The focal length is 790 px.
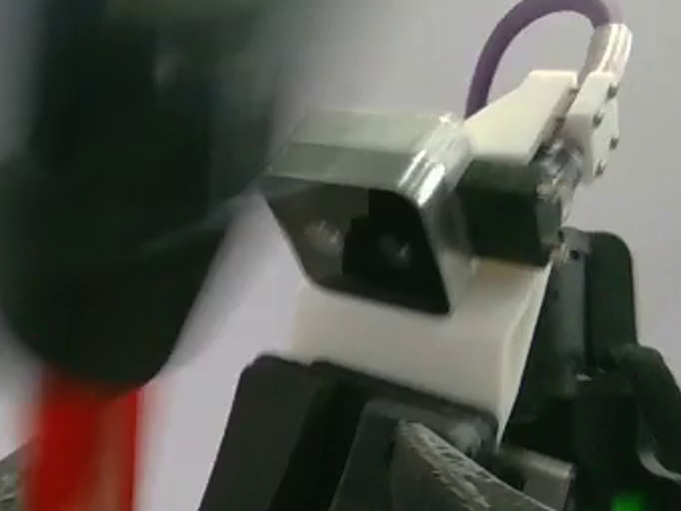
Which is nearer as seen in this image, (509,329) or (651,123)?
(509,329)

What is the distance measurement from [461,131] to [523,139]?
1.3 cm

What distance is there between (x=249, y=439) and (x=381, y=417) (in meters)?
0.031

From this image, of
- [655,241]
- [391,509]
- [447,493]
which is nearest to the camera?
[447,493]

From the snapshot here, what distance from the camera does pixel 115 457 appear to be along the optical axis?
9.5 cm

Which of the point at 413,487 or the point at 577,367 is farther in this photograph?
the point at 577,367

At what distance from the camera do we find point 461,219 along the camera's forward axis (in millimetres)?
169

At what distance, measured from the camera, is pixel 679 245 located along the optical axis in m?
0.685

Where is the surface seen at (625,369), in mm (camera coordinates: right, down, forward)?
(87, 36, 250)

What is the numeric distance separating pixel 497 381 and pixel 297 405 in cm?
4.3

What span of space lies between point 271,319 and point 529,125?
58.5 cm

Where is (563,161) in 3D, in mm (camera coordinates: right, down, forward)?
(46, -19, 173)

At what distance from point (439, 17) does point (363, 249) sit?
609 millimetres

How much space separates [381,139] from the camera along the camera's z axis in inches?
6.59

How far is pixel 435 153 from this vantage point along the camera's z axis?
161 mm

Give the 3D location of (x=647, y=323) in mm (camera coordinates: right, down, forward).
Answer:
(251, 58, 679)

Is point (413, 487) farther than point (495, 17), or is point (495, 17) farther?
point (495, 17)

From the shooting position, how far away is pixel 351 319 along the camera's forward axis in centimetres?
19.0

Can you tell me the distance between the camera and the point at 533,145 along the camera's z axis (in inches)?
6.61

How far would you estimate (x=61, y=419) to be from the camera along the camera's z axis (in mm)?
89

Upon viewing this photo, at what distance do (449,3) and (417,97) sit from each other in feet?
0.289

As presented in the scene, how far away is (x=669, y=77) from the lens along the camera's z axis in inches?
27.77

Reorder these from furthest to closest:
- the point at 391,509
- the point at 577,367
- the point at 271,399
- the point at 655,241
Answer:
the point at 655,241
the point at 577,367
the point at 271,399
the point at 391,509
